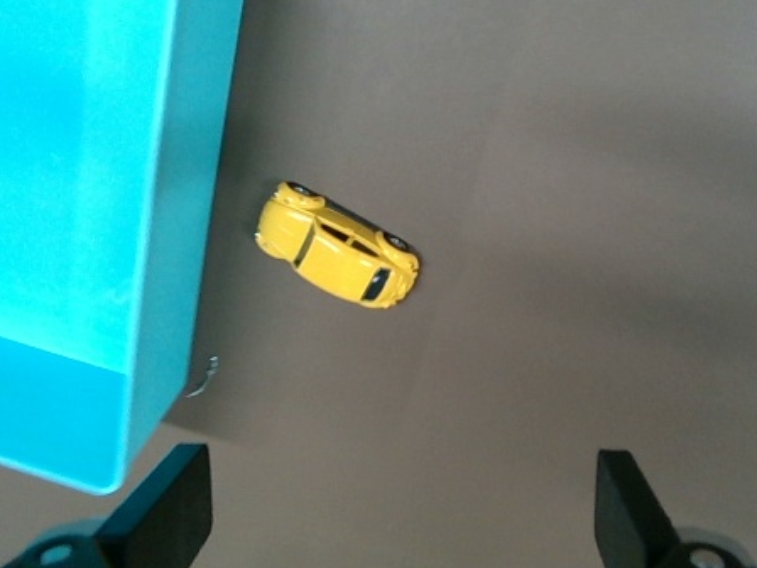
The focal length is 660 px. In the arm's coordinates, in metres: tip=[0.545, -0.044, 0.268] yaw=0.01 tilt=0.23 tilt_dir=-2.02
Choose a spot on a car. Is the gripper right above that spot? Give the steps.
Car: at (337, 247)
Where the gripper would land: (471, 216)
Offset right in the picture ≈ -0.079 m
Offset up in the picture ≈ -0.010 m
Picture right, in the arm's axes = (cos(yaw), sin(yaw)) = (cos(0.01), sin(0.01)) = (1.000, 0.010)
Picture up, in the arm's axes = (-sin(yaw), cos(yaw)) = (-0.010, 1.000)
Move = offset right × picture right + offset up × picture up = -0.079 × (1.000, 0.010) + (-0.010) × (-0.010, 1.000) = (-0.079, -0.011) m
Goal = tip + move = (0.545, -0.044) + (-0.079, -0.011) = (0.466, -0.055) m
Distance to move = √((-0.079)² + (-0.011)²) = 0.080 m
Lined up (within 0.02 m)? 0.080 ≥ 0.02, so no
